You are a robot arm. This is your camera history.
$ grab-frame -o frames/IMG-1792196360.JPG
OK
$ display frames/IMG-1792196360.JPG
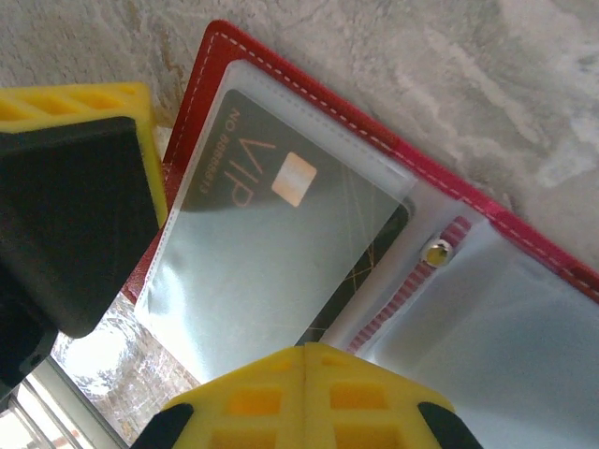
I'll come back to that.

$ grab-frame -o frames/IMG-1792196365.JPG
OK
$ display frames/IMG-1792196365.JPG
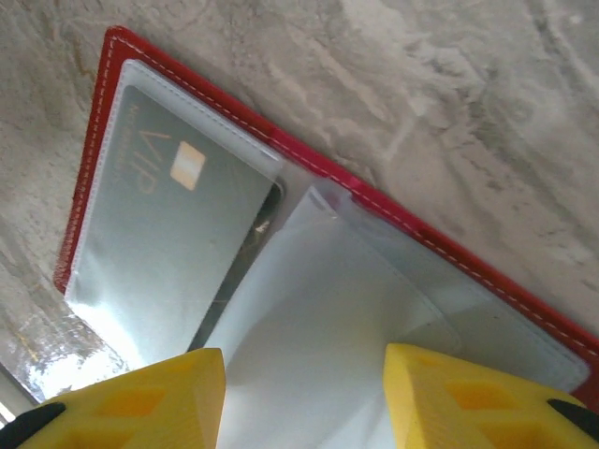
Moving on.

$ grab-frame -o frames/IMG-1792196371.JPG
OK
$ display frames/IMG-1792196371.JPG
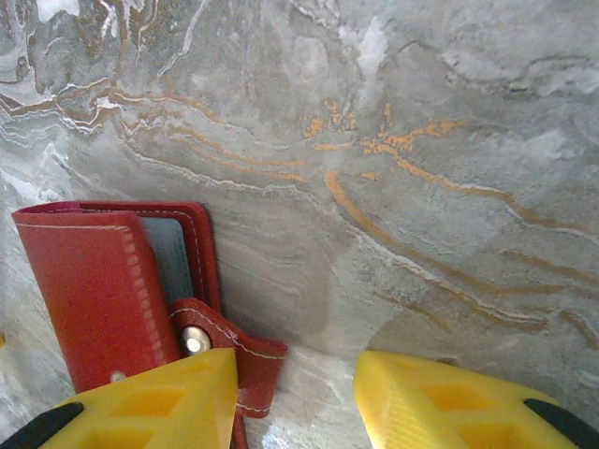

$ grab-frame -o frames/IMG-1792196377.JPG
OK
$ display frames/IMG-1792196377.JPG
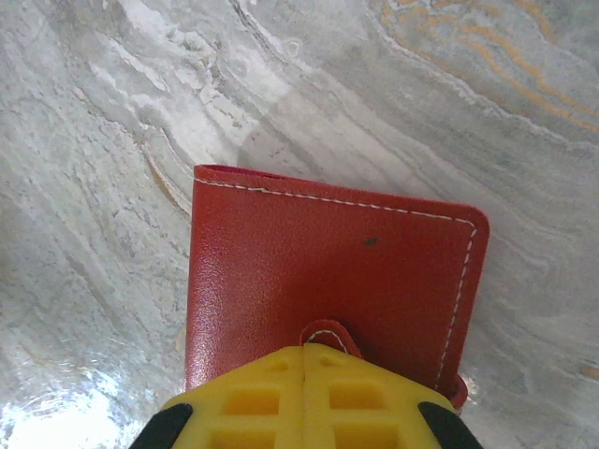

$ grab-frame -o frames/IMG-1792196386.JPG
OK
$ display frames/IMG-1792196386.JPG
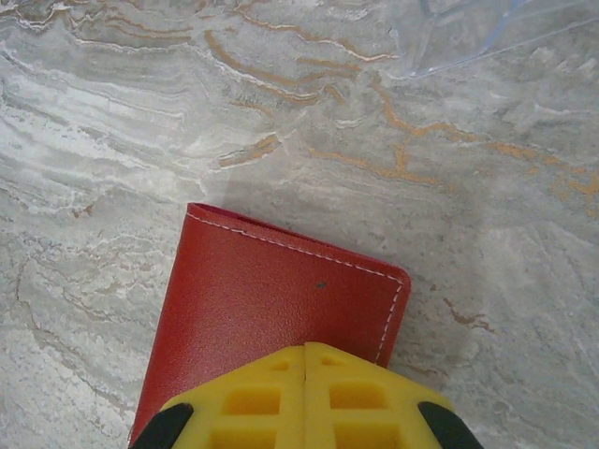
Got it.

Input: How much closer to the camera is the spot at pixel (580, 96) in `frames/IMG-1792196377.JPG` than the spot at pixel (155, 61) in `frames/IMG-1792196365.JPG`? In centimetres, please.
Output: 3.0 centimetres
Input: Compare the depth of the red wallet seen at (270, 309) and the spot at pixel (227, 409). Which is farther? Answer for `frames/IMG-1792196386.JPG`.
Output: The red wallet seen at (270, 309)
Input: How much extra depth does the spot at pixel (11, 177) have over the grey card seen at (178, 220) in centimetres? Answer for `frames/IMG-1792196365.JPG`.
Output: About 3.3 centimetres
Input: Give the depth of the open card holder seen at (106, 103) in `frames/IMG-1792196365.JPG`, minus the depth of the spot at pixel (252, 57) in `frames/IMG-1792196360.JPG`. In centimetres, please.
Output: 2.2 centimetres
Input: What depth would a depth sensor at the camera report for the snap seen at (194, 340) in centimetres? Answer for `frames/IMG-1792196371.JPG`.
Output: About 10.0 centimetres
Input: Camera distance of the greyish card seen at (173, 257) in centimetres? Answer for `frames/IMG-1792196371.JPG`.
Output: About 10.1 centimetres
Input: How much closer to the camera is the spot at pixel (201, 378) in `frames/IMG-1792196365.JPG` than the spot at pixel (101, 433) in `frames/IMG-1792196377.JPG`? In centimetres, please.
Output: 8.1 centimetres
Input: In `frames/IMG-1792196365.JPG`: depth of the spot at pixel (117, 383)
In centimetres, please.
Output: About 7.2 centimetres
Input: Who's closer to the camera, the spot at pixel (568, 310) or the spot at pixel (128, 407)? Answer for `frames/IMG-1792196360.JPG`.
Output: The spot at pixel (568, 310)
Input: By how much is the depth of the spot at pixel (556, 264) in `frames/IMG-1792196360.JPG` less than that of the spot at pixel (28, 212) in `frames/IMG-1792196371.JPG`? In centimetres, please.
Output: 3.8 centimetres
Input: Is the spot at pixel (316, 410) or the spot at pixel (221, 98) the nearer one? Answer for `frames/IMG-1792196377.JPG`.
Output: The spot at pixel (316, 410)
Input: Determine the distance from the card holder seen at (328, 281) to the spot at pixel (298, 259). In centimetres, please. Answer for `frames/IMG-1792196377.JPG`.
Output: About 0.9 centimetres
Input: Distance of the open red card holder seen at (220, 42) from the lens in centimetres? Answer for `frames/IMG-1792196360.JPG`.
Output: About 9.9 centimetres
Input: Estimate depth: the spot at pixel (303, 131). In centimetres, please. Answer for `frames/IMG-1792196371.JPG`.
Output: About 8.3 centimetres
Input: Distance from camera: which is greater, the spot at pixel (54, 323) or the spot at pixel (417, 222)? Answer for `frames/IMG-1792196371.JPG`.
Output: The spot at pixel (54, 323)
